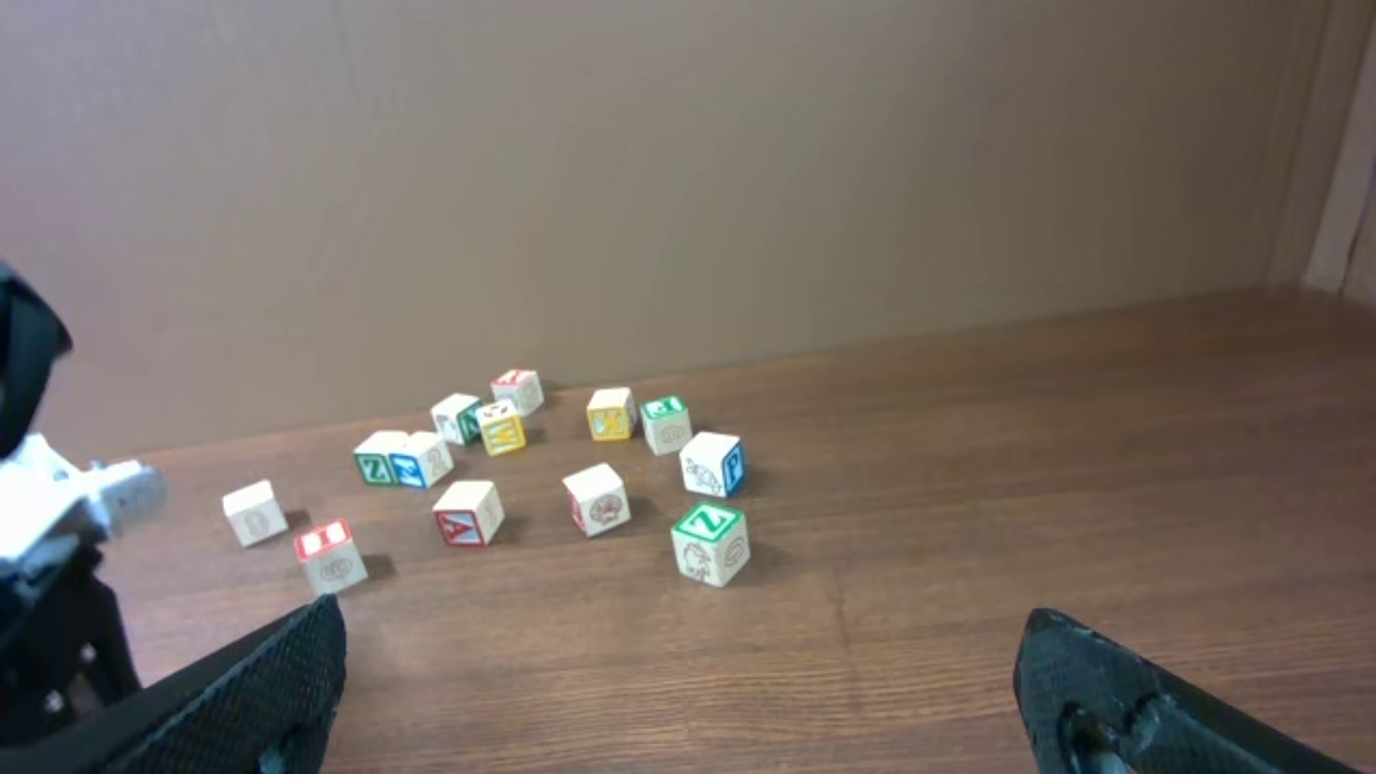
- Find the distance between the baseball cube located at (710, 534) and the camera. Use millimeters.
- Approximately 370 millimeters.
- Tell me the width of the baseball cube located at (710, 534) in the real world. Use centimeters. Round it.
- Looks like 4 centimeters.
